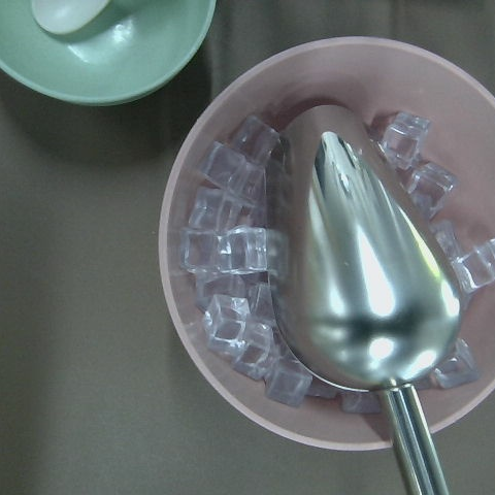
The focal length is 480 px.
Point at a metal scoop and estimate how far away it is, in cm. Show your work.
Location: (368, 303)
Endpoints: (294, 353), (444, 259)
Size in the image = sqrt((444 - 294)^2 + (353 - 259)^2) = 177 px
True size: about 8.8 cm
Distance = focal length * true size / size in the image = 480 * 8.8 / 177 = 23.9 cm
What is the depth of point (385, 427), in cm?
24.4
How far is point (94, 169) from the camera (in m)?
0.307
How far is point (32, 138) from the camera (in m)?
0.301
